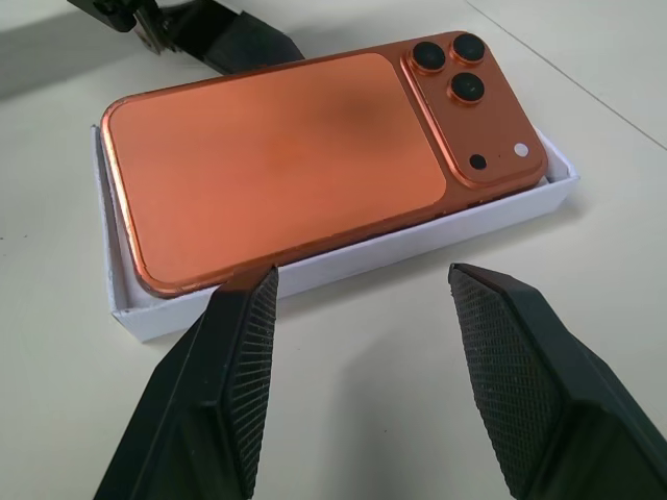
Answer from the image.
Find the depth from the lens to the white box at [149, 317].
128 millimeters
